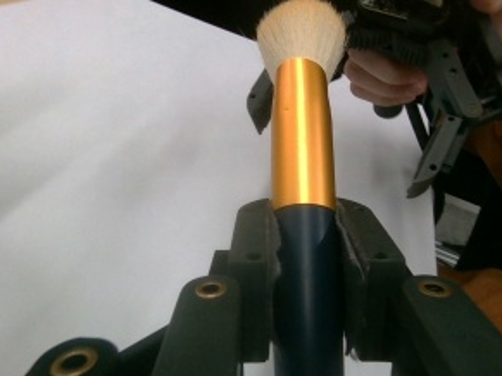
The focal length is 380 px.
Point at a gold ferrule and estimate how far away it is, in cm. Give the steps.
Pixel: (302, 156)
Edge pixels: (273, 133), (330, 133)
Apparent span = 330 − 273 = 57 px
Physical span ≈ 1.4 cm
Depth = focal length × physical span / apparent span = 380 × 1.4 / 57 = 9.3 cm
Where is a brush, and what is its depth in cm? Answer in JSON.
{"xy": [299, 30], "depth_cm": 9.9}
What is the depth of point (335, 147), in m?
0.373
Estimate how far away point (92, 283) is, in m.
0.198
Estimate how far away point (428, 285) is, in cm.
6.3
